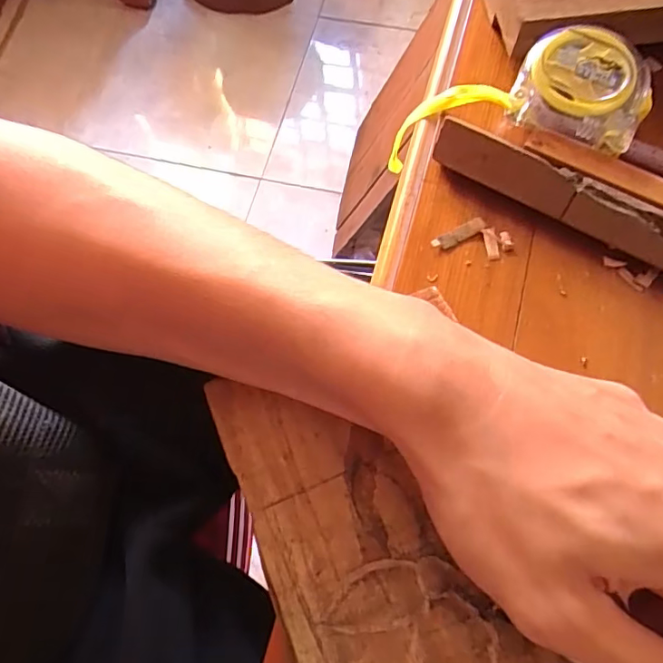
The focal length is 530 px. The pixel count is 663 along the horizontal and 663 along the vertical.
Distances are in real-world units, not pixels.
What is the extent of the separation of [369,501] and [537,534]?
0.238ft

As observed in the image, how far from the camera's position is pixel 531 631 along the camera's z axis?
149mm

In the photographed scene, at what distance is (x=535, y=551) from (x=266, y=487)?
10.3cm

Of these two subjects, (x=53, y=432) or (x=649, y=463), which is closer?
(x=649, y=463)

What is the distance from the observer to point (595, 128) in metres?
0.283

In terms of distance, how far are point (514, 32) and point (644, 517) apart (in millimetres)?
275

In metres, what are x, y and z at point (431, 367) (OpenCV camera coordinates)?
(0.030, 0.011, 0.161)

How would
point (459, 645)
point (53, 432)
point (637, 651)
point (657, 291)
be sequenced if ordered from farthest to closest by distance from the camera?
point (53, 432) > point (657, 291) > point (459, 645) > point (637, 651)

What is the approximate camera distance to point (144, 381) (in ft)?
1.128

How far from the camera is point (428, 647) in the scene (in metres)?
0.187

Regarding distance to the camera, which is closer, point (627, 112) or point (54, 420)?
point (627, 112)

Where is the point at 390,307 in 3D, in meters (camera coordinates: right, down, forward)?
(0.020, -0.008, 0.178)

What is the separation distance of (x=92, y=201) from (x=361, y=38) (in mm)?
1402

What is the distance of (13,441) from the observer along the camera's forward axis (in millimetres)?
290

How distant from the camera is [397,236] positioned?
0.296 metres

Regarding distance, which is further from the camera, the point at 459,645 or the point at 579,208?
the point at 579,208

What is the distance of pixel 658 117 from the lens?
1.054ft

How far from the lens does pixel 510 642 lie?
0.186m

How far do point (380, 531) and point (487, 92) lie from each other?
24.6 cm

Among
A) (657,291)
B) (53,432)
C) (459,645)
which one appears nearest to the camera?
(459,645)

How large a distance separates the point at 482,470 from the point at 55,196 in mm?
180

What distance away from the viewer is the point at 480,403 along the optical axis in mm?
158

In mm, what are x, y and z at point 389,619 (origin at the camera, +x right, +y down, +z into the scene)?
(21, 103, 190)
